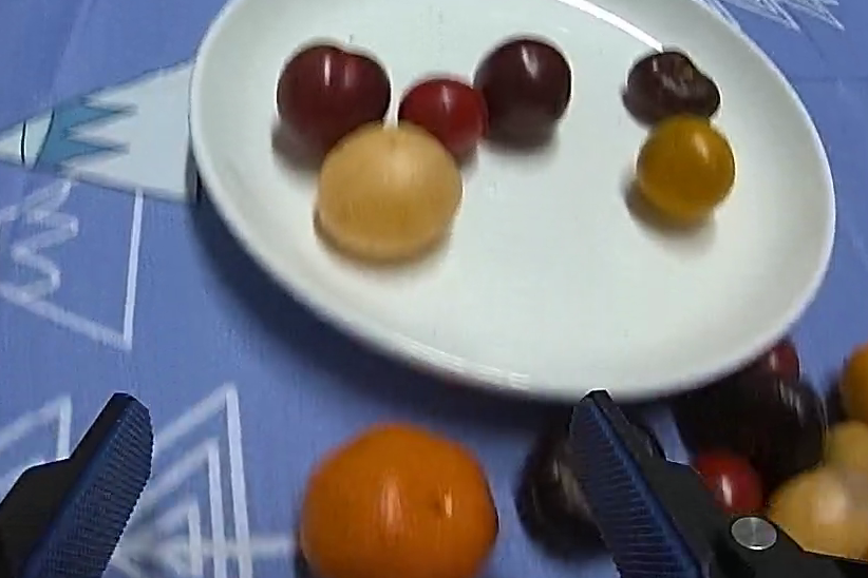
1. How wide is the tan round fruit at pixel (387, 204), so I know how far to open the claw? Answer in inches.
Roughly 1.8 in
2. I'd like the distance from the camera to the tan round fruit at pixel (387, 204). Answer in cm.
Roughly 19.6 cm
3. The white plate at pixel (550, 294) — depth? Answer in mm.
Roughly 208 mm
